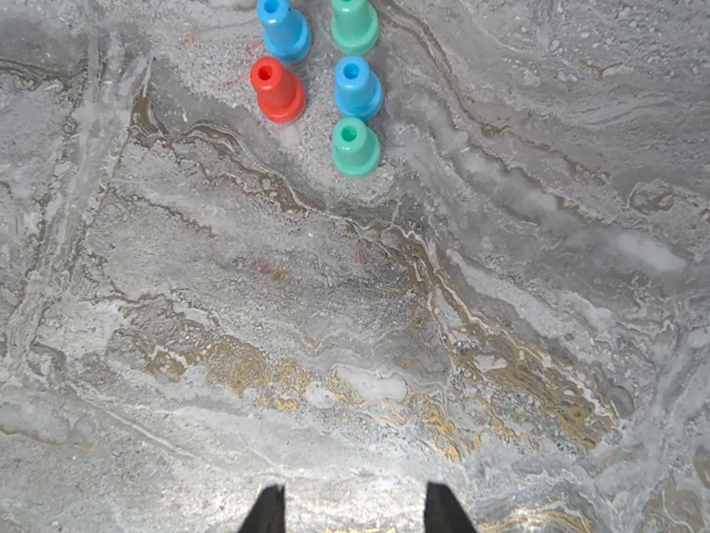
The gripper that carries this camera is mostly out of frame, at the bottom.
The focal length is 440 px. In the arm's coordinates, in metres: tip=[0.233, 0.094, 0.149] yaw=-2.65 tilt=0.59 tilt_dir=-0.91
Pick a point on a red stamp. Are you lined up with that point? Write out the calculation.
Red stamp: at (276, 90)
Spot straight below the gripper: (391, 396)
Offset right in the picture ≈ -0.057 m
Offset up in the picture ≈ 0.144 m
Picture right, in the arm's axes = (cos(yaw), sin(yaw)) = (cos(-2.65), sin(-2.65)) = (-0.882, -0.472)
Picture up, in the arm's axes = (-sin(yaw), cos(yaw)) = (0.472, -0.882)
Move = offset right × picture right + offset up × picture up = -0.057 × (-0.882, -0.472) + 0.144 × (0.472, -0.882) = (0.118, -0.100) m
Target = tip + move = (0.233, 0.094) + (0.118, -0.100) = (0.351, -0.006) m
Distance to move = √(0.118² + (-0.100)²) = 0.155 m
Lined up (within 0.02 m)? 0.155 ≥ 0.02, so no
